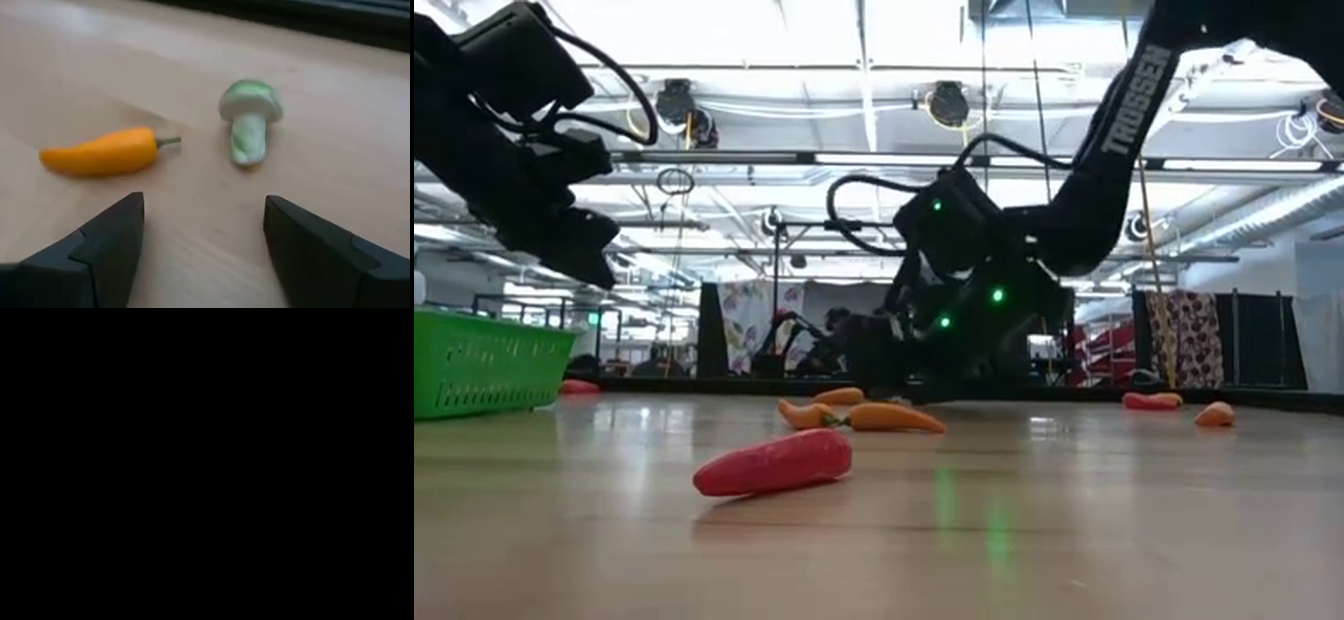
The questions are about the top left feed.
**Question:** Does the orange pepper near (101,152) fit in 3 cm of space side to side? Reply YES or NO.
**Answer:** YES

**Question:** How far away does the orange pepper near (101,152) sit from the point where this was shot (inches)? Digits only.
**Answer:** 4.5

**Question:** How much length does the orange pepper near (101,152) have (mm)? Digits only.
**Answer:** 56

